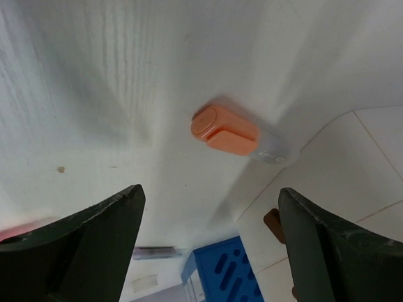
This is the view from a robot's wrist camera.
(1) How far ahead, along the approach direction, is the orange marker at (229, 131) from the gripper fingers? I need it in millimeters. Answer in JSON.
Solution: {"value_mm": 31}
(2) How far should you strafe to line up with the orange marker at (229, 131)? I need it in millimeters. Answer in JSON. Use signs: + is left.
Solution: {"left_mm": -12}
